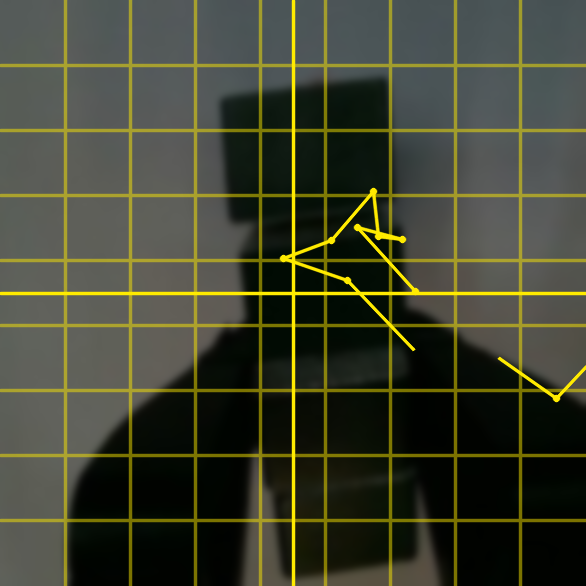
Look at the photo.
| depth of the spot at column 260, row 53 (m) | 0.16 |
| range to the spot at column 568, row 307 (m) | 0.17 |
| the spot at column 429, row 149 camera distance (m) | 0.16 |
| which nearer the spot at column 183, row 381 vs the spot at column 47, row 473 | spot at column 183, row 381 |
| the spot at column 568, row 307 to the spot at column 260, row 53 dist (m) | 0.13 |
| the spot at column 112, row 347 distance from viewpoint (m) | 0.19 |
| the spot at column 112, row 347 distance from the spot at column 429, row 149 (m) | 0.13 |
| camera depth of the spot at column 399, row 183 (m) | 0.17 |
